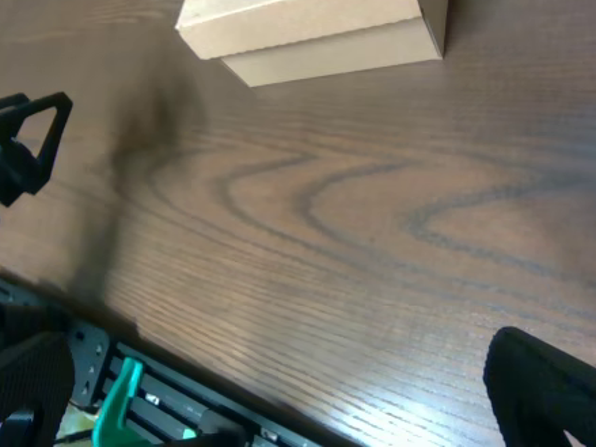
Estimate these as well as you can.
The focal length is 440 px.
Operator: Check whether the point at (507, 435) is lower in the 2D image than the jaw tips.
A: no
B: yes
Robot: B
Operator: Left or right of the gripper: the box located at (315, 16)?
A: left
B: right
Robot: B
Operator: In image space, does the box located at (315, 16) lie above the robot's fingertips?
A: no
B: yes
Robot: B
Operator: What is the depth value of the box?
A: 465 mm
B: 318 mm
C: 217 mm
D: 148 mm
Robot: B
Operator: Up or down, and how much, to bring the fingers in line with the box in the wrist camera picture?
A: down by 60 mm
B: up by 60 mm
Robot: B
